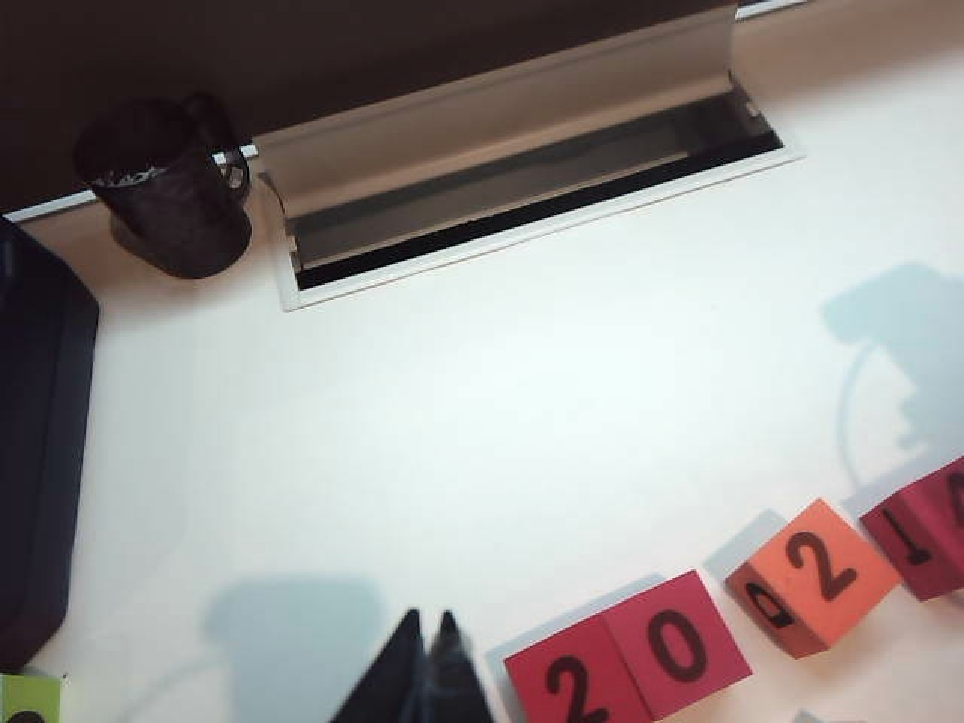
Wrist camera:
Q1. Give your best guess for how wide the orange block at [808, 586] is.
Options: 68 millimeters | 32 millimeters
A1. 68 millimeters

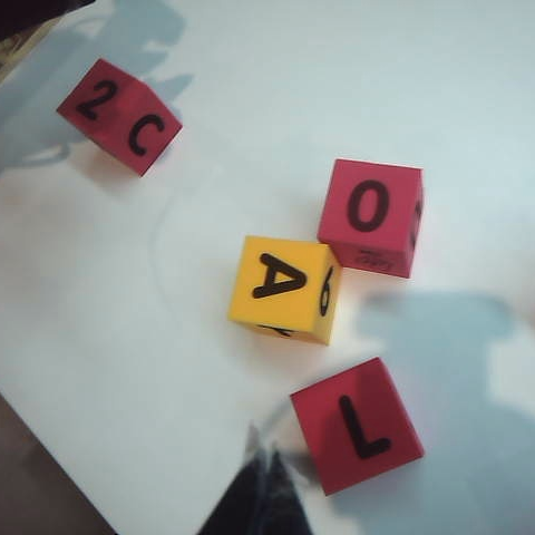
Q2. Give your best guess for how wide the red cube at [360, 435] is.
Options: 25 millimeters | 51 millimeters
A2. 51 millimeters

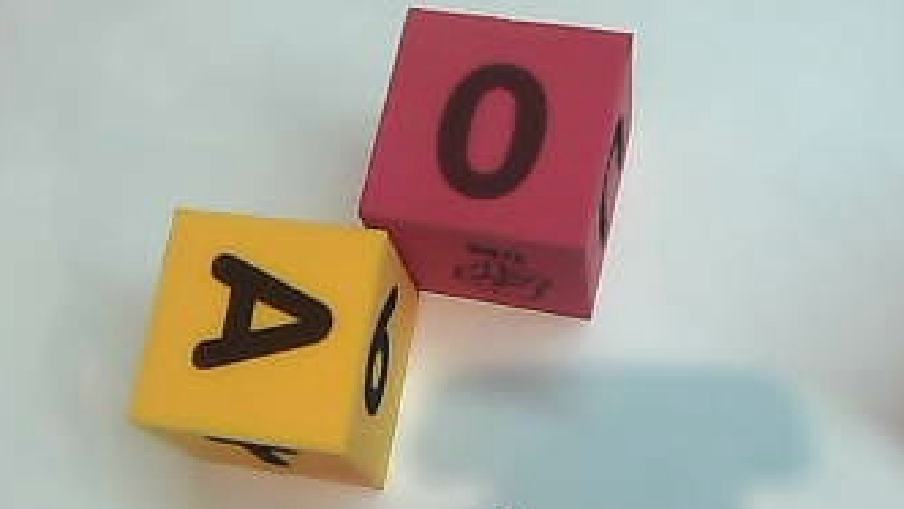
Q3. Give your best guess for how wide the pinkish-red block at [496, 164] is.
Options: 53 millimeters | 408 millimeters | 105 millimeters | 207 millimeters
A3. 53 millimeters

